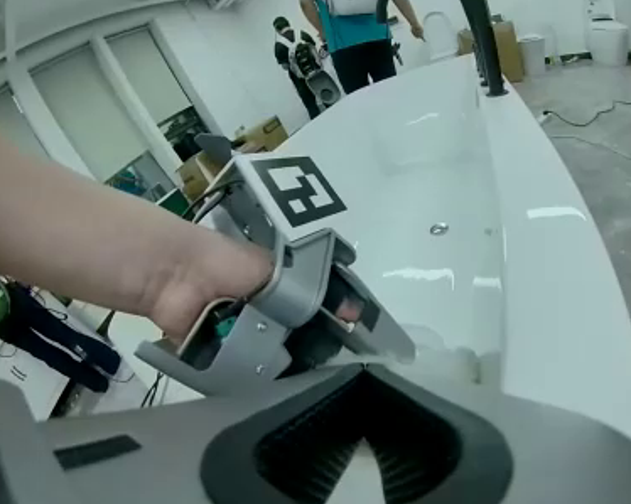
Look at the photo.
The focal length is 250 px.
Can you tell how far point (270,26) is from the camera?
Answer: 301.9 cm
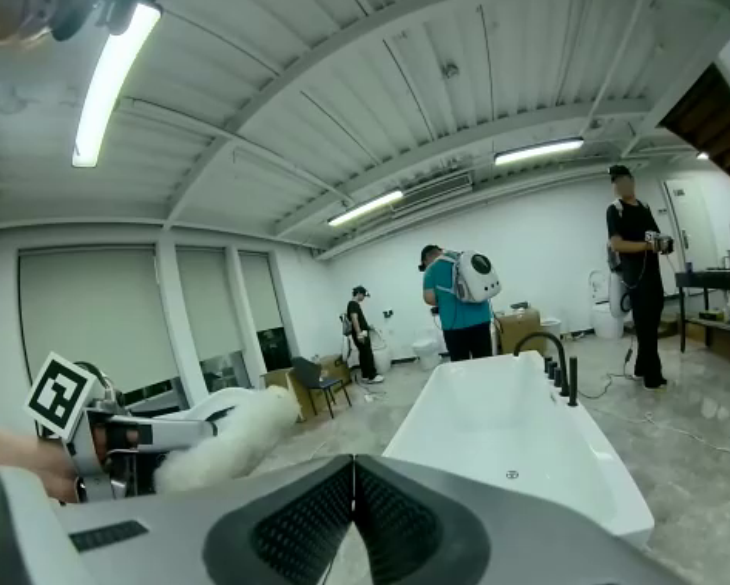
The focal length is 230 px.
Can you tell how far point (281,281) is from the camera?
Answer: 359.0 cm
